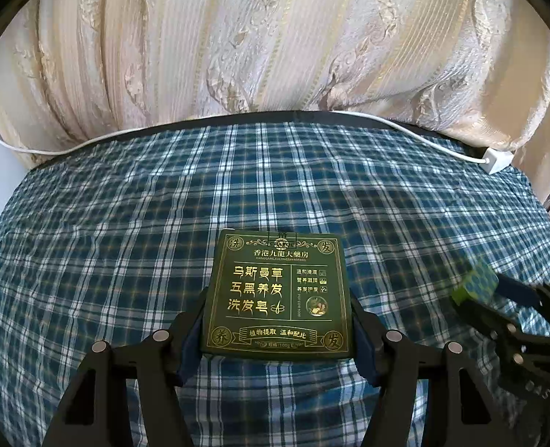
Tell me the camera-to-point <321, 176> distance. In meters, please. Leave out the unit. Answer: 0.211
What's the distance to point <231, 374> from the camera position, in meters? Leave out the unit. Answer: 0.101
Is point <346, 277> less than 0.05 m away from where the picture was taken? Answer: No.
